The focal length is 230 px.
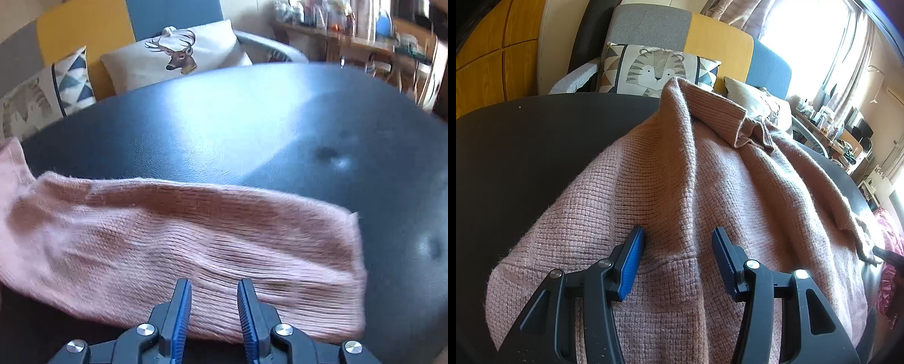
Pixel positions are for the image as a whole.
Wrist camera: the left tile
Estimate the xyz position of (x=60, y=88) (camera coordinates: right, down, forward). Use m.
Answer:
(-0.573, -0.370, 0.643)

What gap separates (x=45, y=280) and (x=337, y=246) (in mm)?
231

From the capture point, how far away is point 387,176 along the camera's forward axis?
214 mm

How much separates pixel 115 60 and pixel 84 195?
72.9 centimetres

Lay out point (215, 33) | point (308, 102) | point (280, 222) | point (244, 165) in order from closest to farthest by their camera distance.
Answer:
point (280, 222), point (244, 165), point (308, 102), point (215, 33)

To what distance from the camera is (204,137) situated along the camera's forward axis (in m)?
0.270

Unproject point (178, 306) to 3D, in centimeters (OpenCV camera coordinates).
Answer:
(-1.9, 5.1, 8.4)

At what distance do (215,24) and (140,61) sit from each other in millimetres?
353

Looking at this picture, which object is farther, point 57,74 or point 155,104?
point 57,74

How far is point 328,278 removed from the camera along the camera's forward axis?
0.436 feet

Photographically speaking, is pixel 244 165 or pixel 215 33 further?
pixel 215 33

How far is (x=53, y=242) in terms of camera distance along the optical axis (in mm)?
163

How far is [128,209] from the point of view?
183 mm

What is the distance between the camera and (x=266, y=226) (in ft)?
0.540

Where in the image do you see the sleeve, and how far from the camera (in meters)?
(180, 238), 0.161 meters

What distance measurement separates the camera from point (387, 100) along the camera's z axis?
14.55 inches

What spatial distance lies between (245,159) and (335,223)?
0.112 metres

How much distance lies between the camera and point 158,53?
70.6 centimetres
